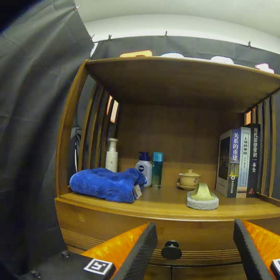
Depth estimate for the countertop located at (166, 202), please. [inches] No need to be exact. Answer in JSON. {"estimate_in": 16}
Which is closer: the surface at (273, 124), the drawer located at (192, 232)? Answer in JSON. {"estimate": "drawer located at (192, 232)"}
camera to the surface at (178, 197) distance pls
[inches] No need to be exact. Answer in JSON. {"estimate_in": 18}
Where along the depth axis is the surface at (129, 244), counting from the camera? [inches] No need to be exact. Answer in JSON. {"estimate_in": 4}
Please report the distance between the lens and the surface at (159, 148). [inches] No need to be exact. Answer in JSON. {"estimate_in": 28}
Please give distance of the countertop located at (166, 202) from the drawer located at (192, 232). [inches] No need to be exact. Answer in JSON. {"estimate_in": 5}
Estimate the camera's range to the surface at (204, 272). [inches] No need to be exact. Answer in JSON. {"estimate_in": 9}
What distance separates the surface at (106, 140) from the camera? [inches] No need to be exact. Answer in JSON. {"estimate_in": 26}
